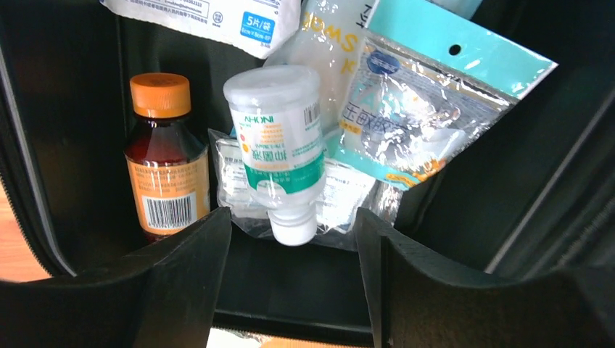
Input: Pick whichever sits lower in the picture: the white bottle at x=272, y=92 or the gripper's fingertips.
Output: the gripper's fingertips
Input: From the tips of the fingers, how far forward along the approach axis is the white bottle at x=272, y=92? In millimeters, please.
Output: 31 mm
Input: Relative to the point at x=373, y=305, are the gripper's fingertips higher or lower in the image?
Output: higher
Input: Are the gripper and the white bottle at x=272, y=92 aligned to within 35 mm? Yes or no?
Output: no
